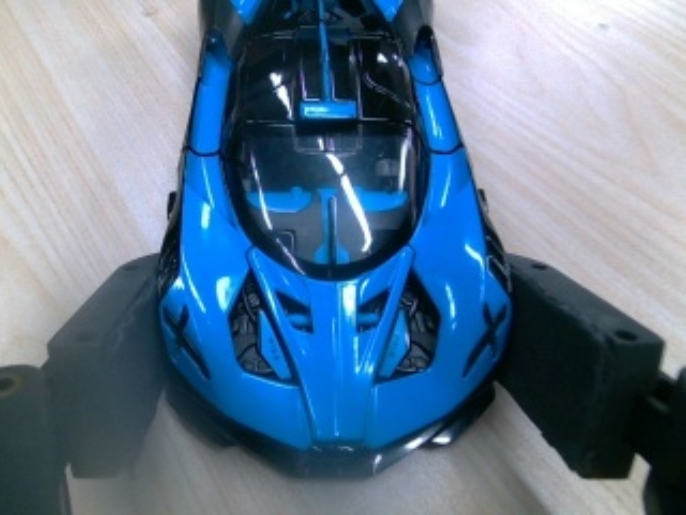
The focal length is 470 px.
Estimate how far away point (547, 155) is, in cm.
13.3
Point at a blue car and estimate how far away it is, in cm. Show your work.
Position in the image: (335, 284)
Edge pixels: (166, 237), (496, 237)
Apparent size = 496 - 166 = 330 px
True size ≈ 5.8 cm
Distance from the camera = focal length · true size / apparent size = 470 · 5.8 / 330 = 8.3 cm
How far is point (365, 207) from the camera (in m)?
0.091
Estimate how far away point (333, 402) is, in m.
0.080
